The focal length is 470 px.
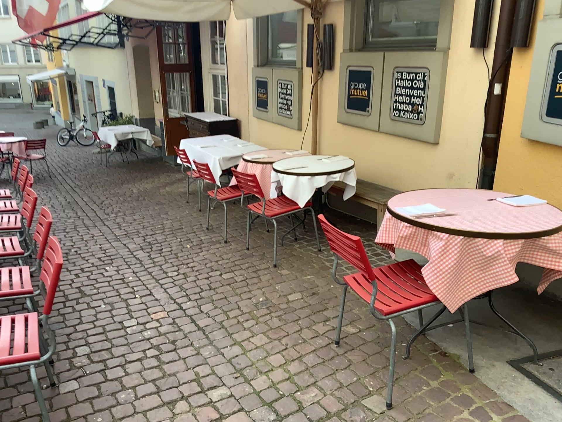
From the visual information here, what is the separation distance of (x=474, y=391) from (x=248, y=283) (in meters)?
1.77

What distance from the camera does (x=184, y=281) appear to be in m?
3.54

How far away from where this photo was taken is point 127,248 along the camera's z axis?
437 cm

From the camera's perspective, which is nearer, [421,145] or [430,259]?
[430,259]

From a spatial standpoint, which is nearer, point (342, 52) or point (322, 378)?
point (322, 378)

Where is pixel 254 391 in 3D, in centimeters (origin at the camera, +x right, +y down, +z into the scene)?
(-10, 84, 219)

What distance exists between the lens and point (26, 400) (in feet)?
7.11

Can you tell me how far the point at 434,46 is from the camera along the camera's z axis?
142 inches

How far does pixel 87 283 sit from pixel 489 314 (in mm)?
2792

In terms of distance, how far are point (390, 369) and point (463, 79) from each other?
2257 millimetres

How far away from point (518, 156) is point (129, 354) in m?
2.71

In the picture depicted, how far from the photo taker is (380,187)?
459 cm

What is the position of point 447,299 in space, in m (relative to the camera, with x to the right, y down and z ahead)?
(0.74, 0.38, 2.02)

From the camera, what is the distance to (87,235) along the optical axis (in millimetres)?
4770

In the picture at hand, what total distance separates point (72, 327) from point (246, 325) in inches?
41.8

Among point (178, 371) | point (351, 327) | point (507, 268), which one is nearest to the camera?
point (507, 268)

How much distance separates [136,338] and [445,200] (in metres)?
1.89

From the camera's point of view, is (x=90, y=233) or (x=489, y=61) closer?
(x=489, y=61)

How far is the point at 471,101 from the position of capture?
3410 millimetres

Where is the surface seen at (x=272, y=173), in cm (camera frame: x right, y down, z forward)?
(-3, -32, 393)

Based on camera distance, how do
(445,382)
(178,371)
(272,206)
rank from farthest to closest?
(272,206) > (178,371) > (445,382)

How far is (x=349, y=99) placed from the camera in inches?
188

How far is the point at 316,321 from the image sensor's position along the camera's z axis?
9.20ft
